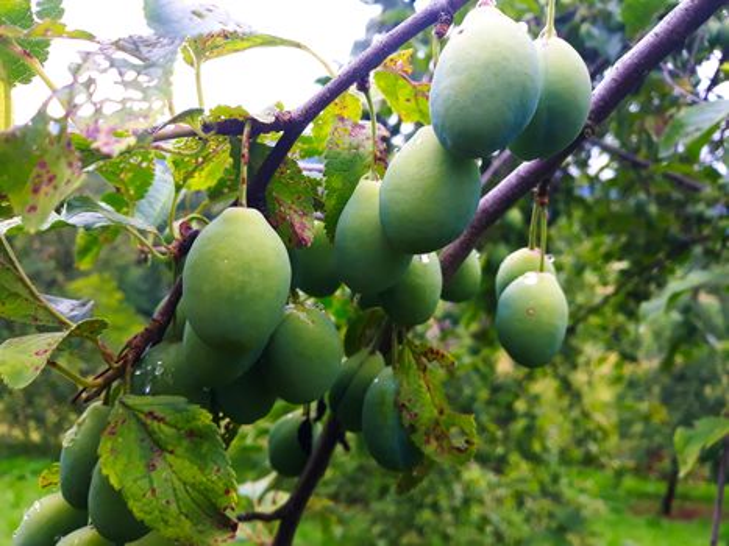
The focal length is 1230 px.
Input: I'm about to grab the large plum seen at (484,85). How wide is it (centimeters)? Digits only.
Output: 3.1
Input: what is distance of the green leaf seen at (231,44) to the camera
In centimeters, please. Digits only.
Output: 41.4
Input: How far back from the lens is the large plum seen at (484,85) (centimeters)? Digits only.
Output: 36.5
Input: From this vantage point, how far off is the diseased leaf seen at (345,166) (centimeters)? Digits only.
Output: 42.4
